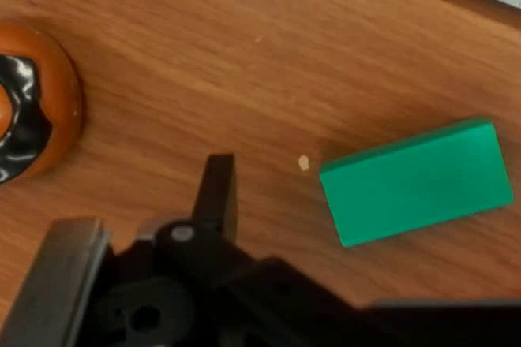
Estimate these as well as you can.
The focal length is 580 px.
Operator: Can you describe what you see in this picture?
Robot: I see a wooden surface with a green rectangular block on the right, a shiny orange and black object partly in view on the left, and my dark gripper along the bottom.
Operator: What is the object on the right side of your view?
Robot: It is a green rectangular block.
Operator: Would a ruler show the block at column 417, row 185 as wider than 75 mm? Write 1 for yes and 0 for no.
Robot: 0
